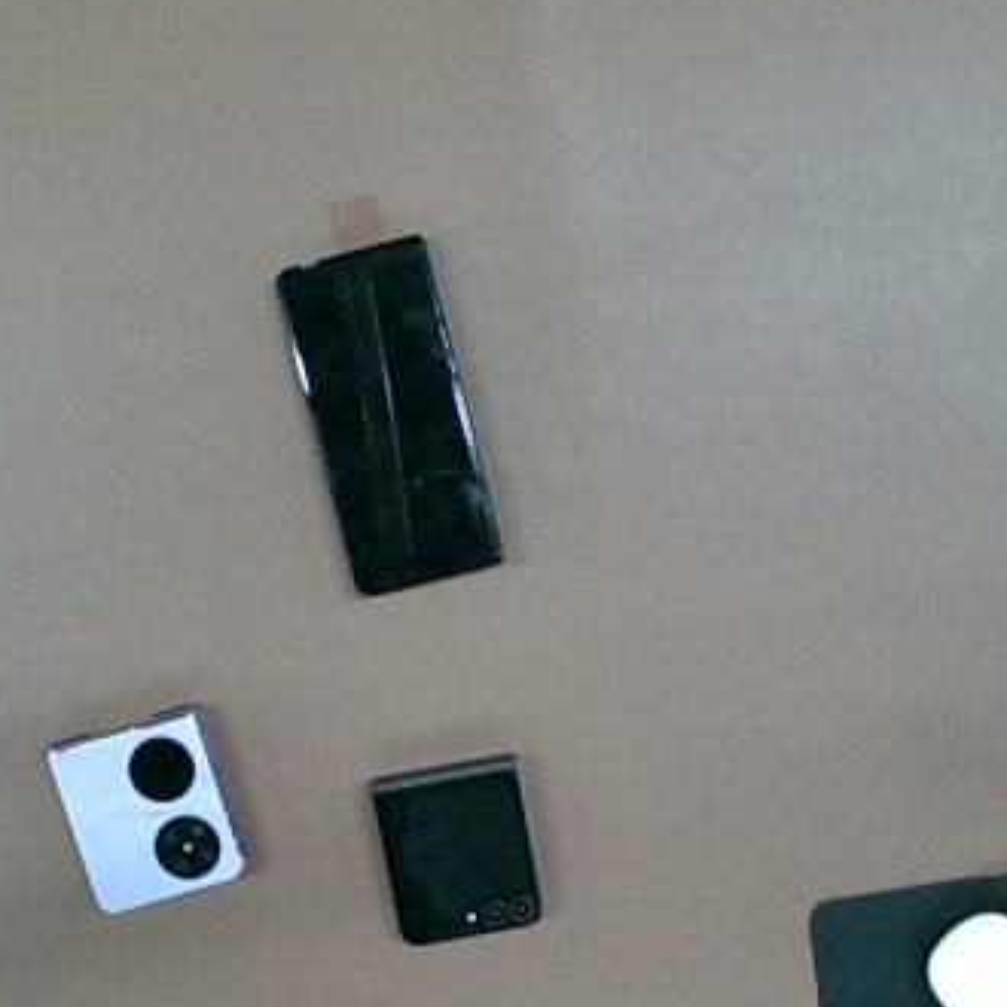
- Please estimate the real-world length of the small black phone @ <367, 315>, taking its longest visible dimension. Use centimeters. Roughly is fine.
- 15 cm.
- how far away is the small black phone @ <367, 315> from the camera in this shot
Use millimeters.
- 541 mm.
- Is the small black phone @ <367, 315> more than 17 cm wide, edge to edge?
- No.
